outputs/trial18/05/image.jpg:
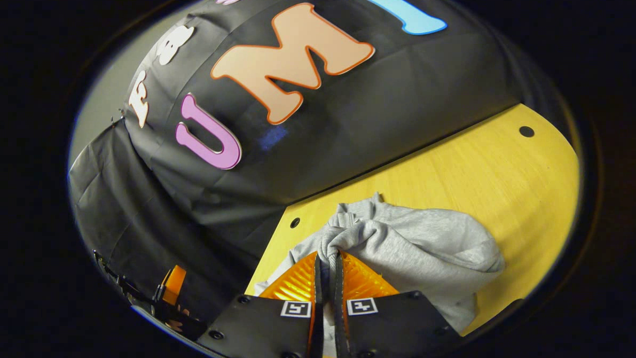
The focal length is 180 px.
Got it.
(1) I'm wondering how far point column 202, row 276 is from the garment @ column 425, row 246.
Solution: Roughly 106.6cm
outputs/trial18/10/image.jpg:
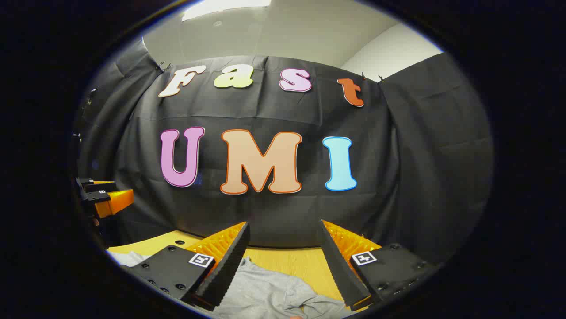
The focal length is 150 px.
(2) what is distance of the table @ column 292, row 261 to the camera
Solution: Roughly 47.3cm
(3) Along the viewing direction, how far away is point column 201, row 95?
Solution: Roughly 60.3cm
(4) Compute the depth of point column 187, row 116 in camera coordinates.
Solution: Roughly 57.4cm
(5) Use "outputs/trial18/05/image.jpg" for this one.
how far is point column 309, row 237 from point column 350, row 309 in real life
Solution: Roughly 48.4cm
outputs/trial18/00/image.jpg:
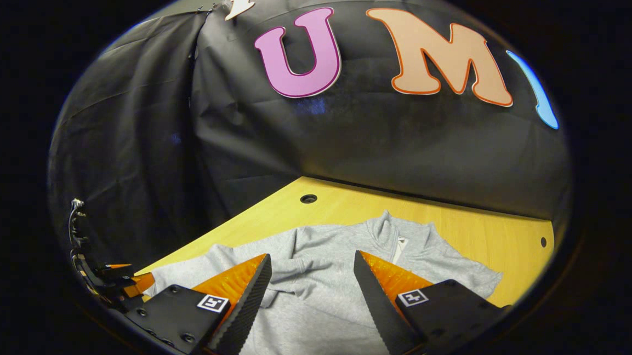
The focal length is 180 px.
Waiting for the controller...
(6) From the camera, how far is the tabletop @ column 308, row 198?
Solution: Roughly 56.4cm
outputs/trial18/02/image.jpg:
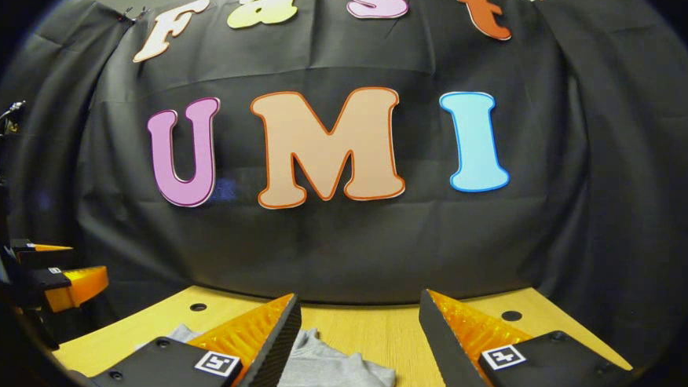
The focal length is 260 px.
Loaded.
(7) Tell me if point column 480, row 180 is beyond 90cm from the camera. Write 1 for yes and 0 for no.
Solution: 0
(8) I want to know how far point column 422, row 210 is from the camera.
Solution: Roughly 59.7cm
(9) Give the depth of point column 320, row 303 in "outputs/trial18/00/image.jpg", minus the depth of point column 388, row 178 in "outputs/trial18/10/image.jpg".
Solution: -48.6cm
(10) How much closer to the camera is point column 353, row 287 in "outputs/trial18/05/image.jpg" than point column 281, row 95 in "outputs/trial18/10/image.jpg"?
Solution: 63.6cm
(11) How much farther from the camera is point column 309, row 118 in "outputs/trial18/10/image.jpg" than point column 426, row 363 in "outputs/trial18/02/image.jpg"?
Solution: 36.3cm
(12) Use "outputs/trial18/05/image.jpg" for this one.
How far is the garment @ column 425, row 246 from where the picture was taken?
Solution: Roughly 22.6cm
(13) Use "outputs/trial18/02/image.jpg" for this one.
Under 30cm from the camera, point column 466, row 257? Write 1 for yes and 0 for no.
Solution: 0
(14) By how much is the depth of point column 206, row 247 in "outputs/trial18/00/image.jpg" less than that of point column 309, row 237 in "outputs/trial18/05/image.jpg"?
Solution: 15.9cm
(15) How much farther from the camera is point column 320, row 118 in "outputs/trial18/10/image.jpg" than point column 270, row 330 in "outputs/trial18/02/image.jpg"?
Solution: 63.3cm
